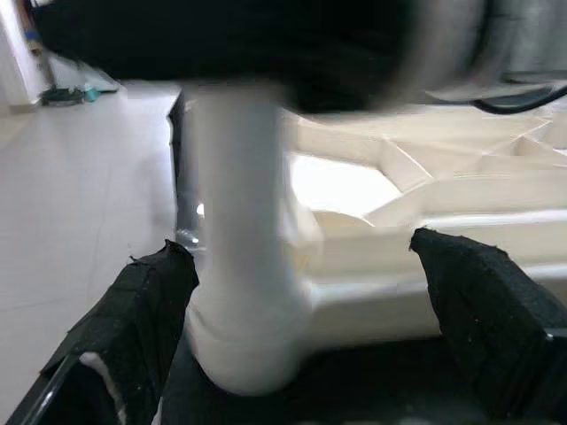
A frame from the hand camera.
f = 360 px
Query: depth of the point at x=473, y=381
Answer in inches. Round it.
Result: 3 inches.
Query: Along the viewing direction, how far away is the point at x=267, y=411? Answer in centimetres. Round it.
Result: 17 centimetres.
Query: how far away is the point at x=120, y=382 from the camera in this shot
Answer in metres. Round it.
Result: 0.06 metres.
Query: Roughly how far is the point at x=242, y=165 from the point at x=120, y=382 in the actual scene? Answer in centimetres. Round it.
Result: 7 centimetres.
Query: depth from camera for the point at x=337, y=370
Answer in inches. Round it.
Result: 7 inches.
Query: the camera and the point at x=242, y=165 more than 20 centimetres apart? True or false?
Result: False.
